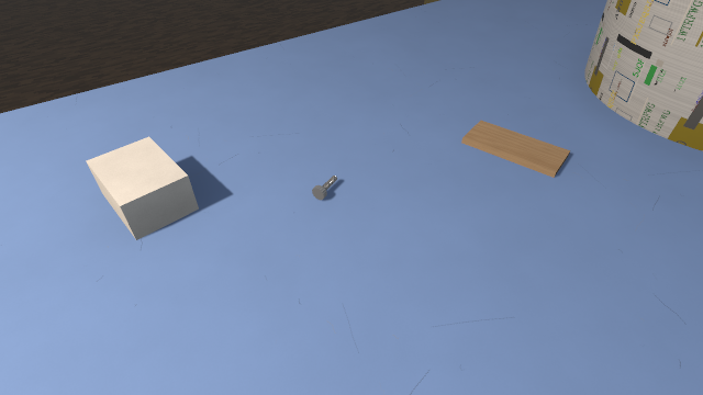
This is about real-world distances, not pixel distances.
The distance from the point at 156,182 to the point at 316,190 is 9.5 cm.
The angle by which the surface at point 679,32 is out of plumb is 1 deg.
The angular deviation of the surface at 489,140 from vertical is 89 deg.
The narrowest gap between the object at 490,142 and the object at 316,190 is 10.6 cm.
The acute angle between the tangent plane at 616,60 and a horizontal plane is 88 deg.
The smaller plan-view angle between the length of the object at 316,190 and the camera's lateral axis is 58 deg.
